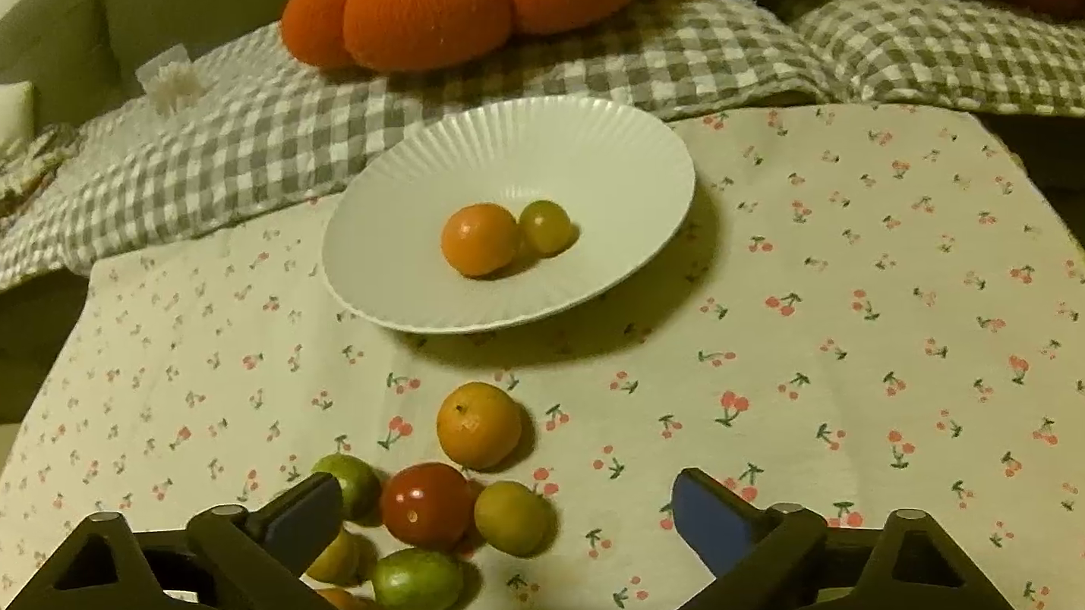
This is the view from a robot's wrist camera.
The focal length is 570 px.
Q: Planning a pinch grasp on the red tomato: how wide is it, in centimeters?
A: I'd estimate 3.6 centimeters.
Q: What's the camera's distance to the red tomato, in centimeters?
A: Somewhere near 20.4 centimeters.
